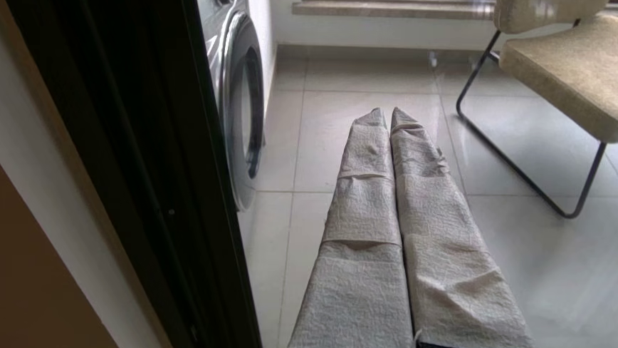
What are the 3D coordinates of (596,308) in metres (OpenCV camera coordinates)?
(0.806, 0.377, 1.236)

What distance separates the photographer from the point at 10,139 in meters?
0.37

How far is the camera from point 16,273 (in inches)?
18.31

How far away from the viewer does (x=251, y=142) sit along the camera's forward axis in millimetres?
1256

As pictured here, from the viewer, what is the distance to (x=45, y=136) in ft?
1.35

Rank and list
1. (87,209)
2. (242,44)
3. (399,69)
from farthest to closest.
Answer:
(399,69) > (242,44) > (87,209)

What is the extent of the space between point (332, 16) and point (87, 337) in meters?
1.67

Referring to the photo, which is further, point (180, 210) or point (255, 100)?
point (255, 100)

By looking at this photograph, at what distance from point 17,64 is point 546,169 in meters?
1.62

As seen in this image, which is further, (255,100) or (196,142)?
(255,100)

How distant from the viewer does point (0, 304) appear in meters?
0.51

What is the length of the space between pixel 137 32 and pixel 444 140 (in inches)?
56.24

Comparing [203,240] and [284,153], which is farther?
[284,153]

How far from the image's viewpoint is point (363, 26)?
1979mm

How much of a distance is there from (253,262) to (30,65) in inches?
40.86

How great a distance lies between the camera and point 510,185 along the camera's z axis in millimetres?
1544

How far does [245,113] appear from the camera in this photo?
1.22 metres

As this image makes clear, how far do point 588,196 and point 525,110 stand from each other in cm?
45.7

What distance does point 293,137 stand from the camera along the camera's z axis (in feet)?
5.64

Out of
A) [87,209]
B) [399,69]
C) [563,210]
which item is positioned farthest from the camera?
[399,69]

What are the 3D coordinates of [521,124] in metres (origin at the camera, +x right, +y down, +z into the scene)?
(0.834, -0.192, 1.740)

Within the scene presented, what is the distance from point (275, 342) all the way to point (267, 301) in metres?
0.12

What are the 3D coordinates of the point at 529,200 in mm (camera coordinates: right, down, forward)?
(741, 90, 1498)
